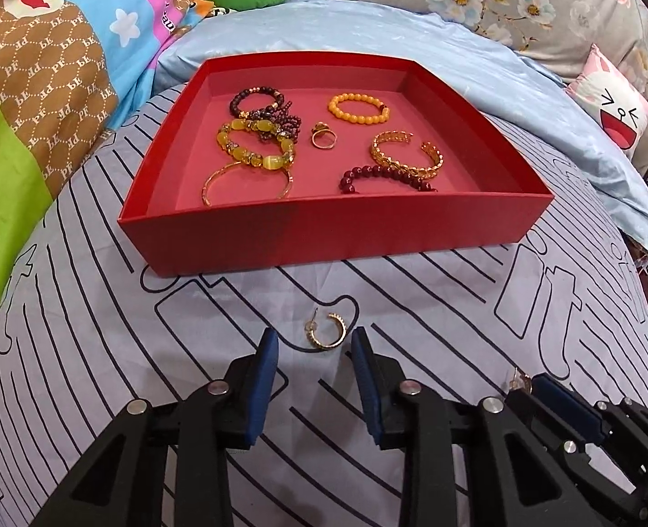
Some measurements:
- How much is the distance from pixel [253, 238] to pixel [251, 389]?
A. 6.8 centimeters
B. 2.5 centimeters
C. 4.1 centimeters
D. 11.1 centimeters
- A
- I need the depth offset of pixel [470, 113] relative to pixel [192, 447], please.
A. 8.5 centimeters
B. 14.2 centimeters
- B
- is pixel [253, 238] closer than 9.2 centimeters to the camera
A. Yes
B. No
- B
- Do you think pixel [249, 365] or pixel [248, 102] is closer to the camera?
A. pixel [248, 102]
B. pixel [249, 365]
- B
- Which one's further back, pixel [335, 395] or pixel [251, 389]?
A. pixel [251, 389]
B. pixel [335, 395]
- B
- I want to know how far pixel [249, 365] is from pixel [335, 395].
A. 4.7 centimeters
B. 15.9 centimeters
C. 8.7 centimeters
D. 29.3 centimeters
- A
